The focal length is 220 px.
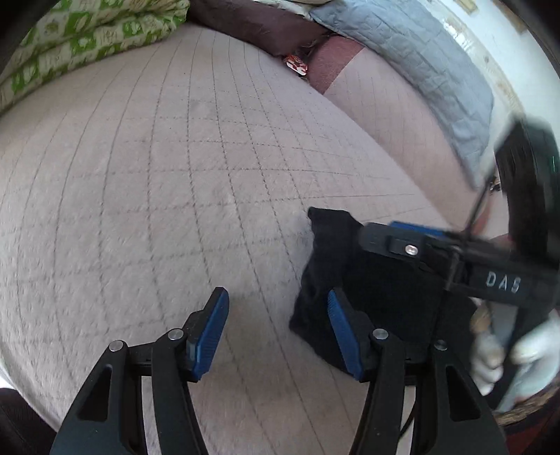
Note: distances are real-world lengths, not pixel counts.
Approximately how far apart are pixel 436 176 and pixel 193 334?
64.9 cm

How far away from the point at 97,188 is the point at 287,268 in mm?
151

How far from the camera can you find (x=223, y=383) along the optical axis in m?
0.097

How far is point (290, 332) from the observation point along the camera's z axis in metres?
0.135

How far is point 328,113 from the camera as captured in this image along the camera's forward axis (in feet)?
1.177

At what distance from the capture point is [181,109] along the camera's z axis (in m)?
0.176

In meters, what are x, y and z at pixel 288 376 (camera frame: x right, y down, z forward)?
(0.006, 0.092, 0.118)

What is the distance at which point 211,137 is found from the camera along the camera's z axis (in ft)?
0.589

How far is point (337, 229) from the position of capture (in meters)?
0.177

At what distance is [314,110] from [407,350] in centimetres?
37.7

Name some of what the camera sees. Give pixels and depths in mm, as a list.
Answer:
- bed (174, 174): 143 mm

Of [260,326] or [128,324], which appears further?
[260,326]

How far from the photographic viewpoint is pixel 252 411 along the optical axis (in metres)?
0.095

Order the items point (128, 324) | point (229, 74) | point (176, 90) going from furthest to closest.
point (229, 74)
point (176, 90)
point (128, 324)

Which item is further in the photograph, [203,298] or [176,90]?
[176,90]

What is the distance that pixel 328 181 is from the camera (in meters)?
0.240

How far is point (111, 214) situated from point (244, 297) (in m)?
0.102

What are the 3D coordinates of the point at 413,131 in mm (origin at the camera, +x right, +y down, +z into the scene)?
(344, -264, 425)
